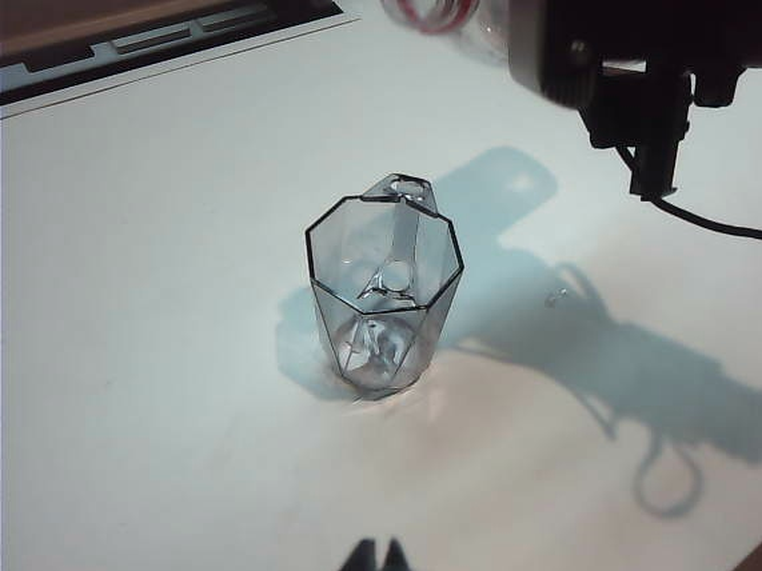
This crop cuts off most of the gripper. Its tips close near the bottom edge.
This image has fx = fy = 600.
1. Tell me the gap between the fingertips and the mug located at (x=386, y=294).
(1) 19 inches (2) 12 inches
2
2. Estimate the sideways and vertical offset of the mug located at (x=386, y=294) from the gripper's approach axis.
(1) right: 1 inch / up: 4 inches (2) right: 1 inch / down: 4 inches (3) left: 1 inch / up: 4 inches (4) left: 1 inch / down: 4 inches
4
